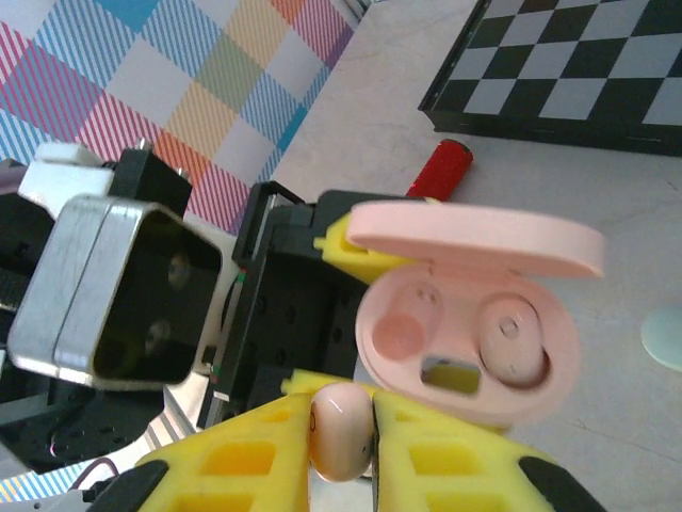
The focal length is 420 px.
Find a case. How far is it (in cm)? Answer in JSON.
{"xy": [469, 341], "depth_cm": 11.3}
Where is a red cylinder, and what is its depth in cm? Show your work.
Pixel: (439, 169)
Edges: (426, 164), (458, 185)
Apparent size = √((458 - 426)² + (185 - 164)²) = 38 px
True size ≈ 3.9 cm
Distance = focal length · true size / apparent size = 420 · 3.9 / 38 = 43.1 cm
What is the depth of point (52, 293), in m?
0.089
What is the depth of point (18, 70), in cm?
49.5
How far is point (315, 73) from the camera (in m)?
0.749
